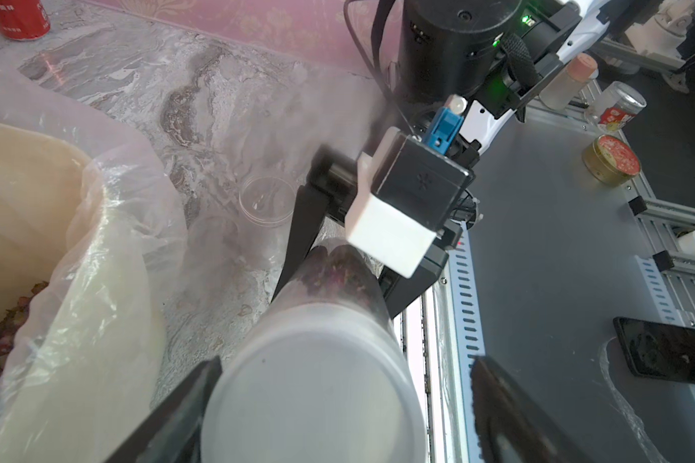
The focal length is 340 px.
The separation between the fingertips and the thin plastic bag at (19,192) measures 8.9 inches.
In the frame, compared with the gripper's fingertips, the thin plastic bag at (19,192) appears higher.
